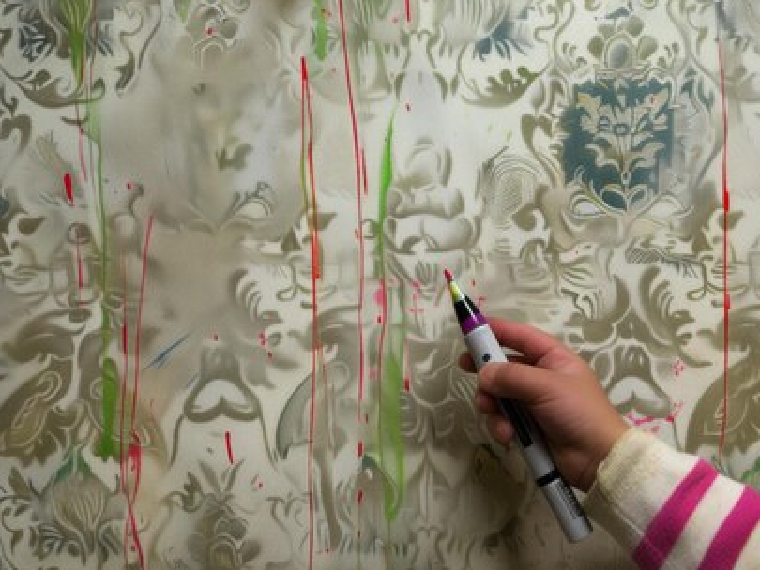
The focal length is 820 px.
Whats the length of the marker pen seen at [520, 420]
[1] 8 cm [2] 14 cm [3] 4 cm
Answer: [2] 14 cm
